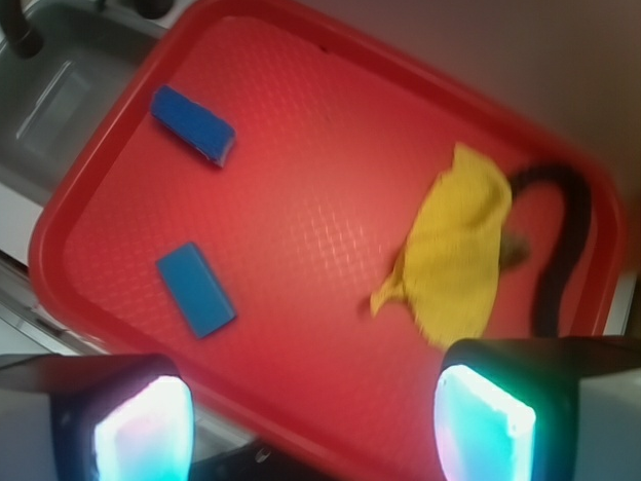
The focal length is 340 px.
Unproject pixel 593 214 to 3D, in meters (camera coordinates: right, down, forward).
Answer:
(0.246, -0.024, 0.298)

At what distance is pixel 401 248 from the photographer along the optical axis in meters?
0.272

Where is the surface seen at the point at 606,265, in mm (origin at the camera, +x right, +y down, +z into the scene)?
(247, 21, 282)

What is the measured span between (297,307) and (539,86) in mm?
300

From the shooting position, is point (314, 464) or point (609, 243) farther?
point (609, 243)

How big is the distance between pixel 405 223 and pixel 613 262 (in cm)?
18.7

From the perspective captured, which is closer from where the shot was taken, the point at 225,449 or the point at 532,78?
the point at 225,449

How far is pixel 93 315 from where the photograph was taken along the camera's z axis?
0.232 m

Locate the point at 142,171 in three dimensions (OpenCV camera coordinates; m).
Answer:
(-0.141, -0.055, 0.260)

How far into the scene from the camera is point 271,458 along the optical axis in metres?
0.227

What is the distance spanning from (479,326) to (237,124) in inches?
9.89

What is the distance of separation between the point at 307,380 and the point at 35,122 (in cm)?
32.3

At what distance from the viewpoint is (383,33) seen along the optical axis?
299mm

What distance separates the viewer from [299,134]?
281 mm

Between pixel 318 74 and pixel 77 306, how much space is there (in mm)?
268

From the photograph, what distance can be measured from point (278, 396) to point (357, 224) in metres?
0.143

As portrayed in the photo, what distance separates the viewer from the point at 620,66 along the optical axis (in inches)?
13.09

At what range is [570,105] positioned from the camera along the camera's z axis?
311 mm

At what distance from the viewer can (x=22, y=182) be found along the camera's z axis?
261 millimetres

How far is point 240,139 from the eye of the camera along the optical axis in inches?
10.79
